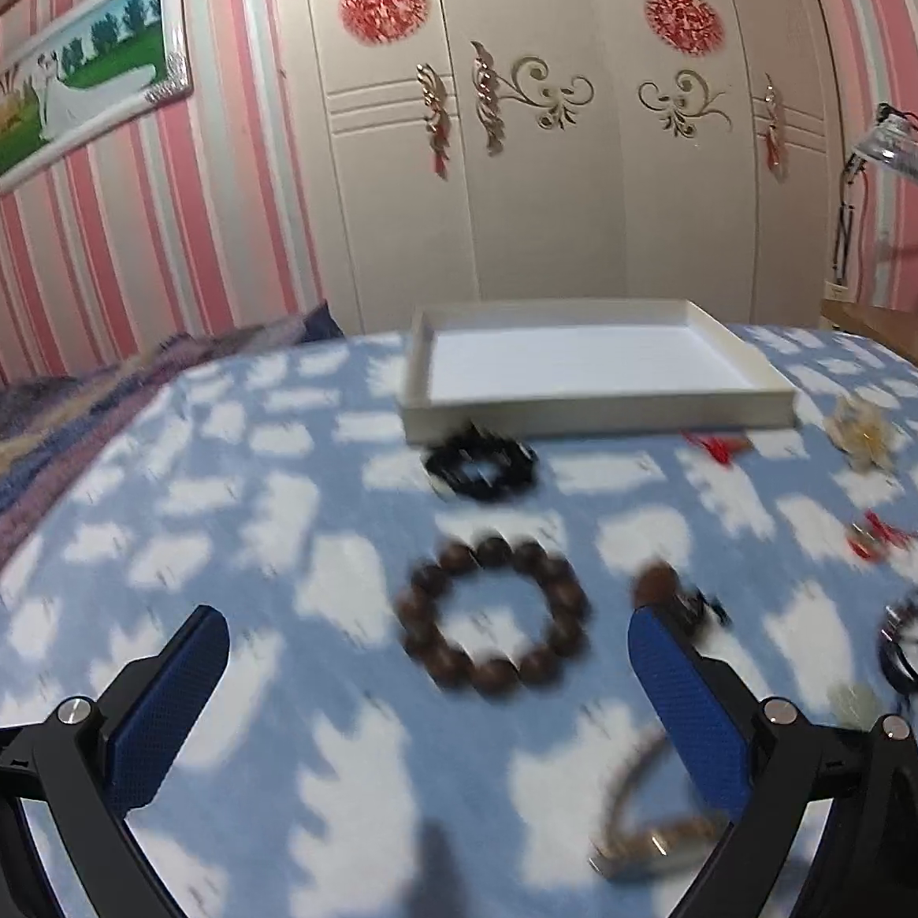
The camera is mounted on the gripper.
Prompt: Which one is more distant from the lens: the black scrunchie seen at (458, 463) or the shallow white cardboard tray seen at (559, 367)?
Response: shallow white cardboard tray

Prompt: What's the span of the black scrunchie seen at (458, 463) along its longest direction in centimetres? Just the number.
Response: 7

